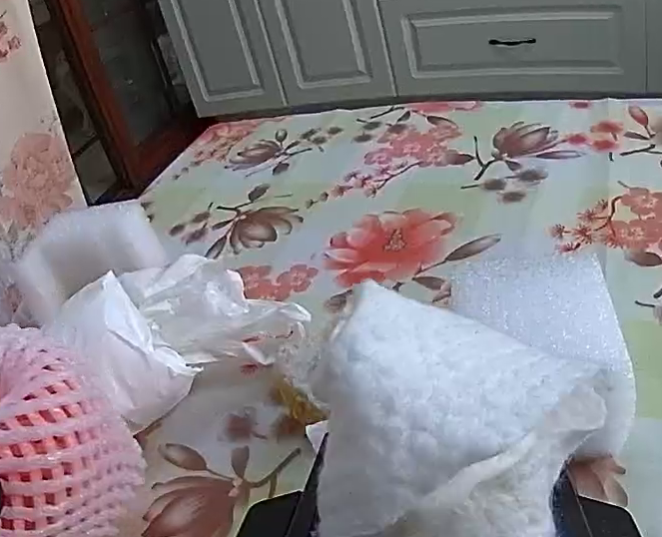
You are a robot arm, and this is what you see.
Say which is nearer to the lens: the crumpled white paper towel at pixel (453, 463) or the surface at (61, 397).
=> The crumpled white paper towel at pixel (453, 463)
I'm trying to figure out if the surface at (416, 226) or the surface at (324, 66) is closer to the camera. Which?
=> The surface at (416, 226)
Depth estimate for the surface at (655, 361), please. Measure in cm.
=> 23.6 cm
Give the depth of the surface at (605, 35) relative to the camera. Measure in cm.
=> 143.0 cm
